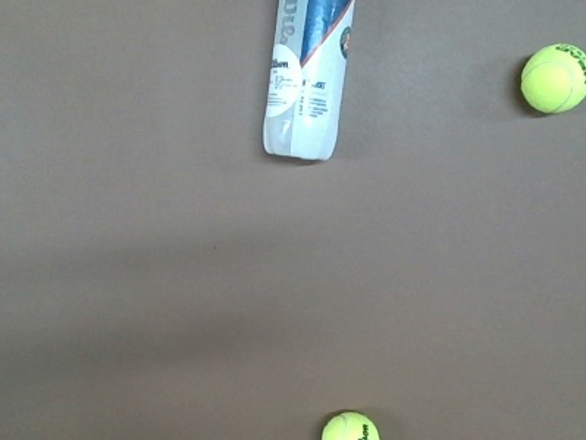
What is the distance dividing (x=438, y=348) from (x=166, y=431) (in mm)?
344

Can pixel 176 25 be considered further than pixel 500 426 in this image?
No

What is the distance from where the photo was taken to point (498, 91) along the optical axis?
0.621m

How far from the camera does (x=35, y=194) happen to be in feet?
2.091

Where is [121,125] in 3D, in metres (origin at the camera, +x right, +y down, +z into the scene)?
(-0.187, -0.102, 0.628)

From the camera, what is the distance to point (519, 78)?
0.619 m

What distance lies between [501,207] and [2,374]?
61.6cm

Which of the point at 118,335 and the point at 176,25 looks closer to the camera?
the point at 176,25

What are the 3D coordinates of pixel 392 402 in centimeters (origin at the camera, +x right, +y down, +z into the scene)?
(12.0, 22.0, 66.8)

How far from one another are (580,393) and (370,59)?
18.31 inches

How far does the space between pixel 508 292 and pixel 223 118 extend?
0.378m

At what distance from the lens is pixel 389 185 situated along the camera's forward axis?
636 mm

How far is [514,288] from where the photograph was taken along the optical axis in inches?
25.54

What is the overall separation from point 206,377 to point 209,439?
0.081m

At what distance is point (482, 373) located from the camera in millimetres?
663

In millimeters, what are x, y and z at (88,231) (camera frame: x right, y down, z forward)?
(-230, 13, 643)

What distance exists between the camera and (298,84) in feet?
1.836

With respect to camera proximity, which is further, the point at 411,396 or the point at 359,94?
the point at 411,396

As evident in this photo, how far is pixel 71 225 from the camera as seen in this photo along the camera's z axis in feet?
2.107

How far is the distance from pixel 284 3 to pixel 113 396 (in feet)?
1.577

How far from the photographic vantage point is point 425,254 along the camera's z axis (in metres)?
0.644
